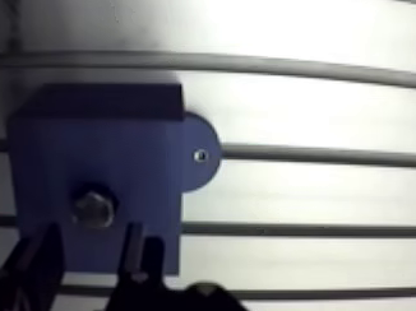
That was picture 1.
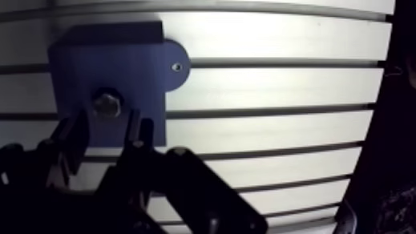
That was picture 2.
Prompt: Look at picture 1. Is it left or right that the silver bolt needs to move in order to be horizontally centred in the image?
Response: right

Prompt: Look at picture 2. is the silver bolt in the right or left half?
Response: left

